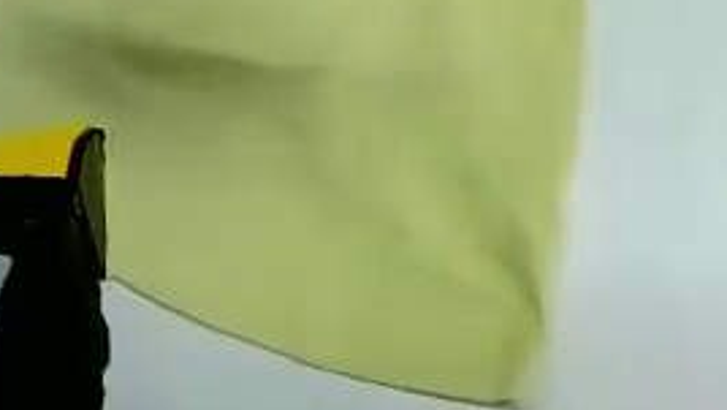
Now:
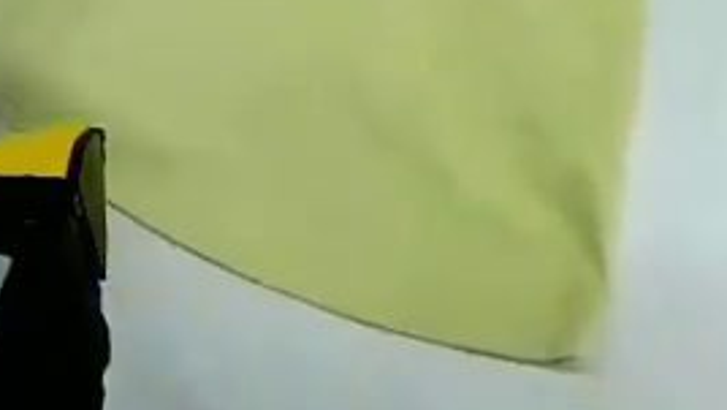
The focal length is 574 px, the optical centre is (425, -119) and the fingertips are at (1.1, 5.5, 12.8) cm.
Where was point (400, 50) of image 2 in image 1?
[345, 110]
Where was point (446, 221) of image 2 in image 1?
[391, 273]
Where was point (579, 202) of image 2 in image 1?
[517, 256]
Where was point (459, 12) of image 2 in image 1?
[402, 72]
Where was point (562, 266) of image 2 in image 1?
[503, 316]
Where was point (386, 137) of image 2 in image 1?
[334, 193]
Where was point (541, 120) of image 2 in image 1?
[482, 175]
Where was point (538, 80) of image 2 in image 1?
[478, 137]
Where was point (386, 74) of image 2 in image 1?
[333, 134]
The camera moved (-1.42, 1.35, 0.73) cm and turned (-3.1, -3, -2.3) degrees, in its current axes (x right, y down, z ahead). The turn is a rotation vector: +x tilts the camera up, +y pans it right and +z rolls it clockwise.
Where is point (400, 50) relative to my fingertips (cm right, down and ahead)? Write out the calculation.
In image 1: (345, 110)
Lens distortion: too large to triangulate
Depth by eye ~ 20.9 cm
Right of the camera = (x - centre x) * depth / focal length = (400 - 425) * 20.9 / 574 = -0.9 cm
Down from the camera = (y - centre y) * depth / focal length = (50 - (-119)) * 20.9 / 574 = 6.2 cm
Offset = (right, down, depth) - fingertips = (-0.9, 6.2, 20.9) - (1.1, 5.5, 12.8) = (-2.0, 0.7, 8.1) cm
Is that point where the fingertips would close? no
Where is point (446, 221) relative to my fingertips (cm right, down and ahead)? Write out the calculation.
In image 1: (391, 273)
Lens distortion: too large to triangulate
Depth by eye ~ 15.8 cm
Right of the camera ~ 0.7 cm
Down from the camera ~ 10.7 cm
Offset = (right, down, depth) - fingertips = (0.7, 10.7, 15.8) - (1.1, 5.5, 12.8) = (-0.4, 5.2, 3.0) cm
Is that point where the fingertips would close? no
